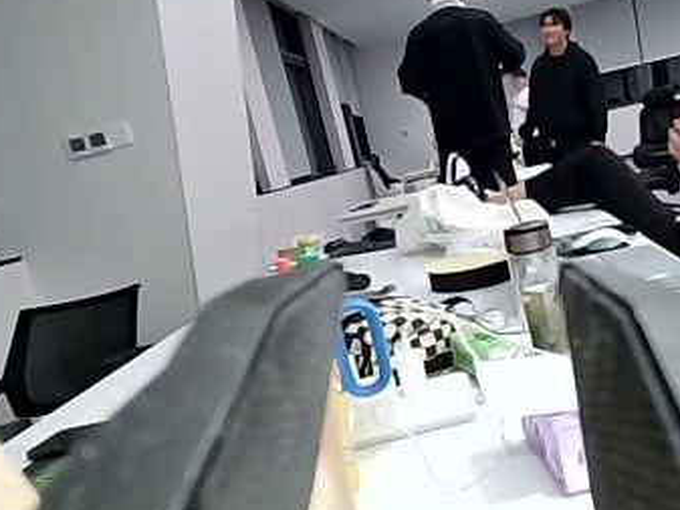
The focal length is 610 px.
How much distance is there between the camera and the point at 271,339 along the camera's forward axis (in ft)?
0.236

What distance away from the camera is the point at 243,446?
6.5 cm

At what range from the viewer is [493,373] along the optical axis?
0.574 metres

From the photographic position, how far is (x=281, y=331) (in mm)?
74

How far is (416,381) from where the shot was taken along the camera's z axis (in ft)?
2.430

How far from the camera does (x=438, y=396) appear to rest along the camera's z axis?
2.355 feet

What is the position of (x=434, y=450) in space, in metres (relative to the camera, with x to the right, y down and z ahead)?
(0.102, 0.209, 0.644)

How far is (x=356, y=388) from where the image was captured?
2.042ft

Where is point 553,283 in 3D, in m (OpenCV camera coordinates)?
(0.279, 0.037, 0.767)

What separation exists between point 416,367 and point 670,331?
2.293 ft

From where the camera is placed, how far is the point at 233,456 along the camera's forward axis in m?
0.063

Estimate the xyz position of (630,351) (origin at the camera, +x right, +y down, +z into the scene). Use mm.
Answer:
(32, 11, 64)

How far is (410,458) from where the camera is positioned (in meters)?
0.644
